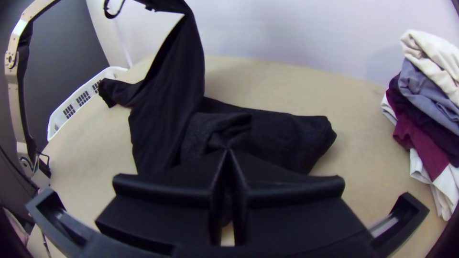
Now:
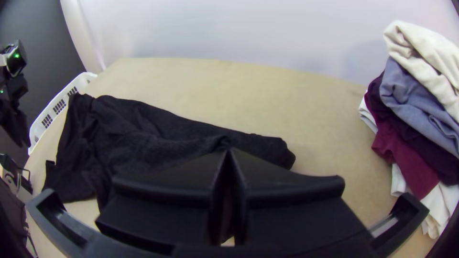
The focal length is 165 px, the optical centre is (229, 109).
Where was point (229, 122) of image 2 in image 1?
[275, 111]
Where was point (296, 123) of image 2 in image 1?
[331, 113]
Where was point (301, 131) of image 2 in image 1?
[336, 120]
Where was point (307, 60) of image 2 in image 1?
[334, 63]
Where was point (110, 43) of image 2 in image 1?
[139, 41]
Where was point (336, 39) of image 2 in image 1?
[360, 45]
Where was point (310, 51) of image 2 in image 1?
[337, 55]
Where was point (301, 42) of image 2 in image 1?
[330, 47]
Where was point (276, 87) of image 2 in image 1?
[311, 84]
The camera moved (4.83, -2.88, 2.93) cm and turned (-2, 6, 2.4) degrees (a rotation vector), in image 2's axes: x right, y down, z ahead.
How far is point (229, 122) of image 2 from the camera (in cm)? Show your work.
Match in image 1: (275, 111)
Lens distortion: small
Without the rotation = (275, 111) rotated by (2, -6, -2.4) degrees = (257, 104)
Disparity in x = 257 - 229 = 28 px
Pixels from centre = 257 - 229 = 28 px
Depth = (focal length · move right - pixels from centre · move ahead) / disparity = (165 · 4.83 - 28 · 2.93) / 28 = (796.95 - 82.04) / 28 = 714.91 / 28 = 25.5 cm
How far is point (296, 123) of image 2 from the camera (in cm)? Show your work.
Match in image 1: (331, 113)
Lens distortion: too large to triangulate
Depth by eye ≈ 23.1 cm
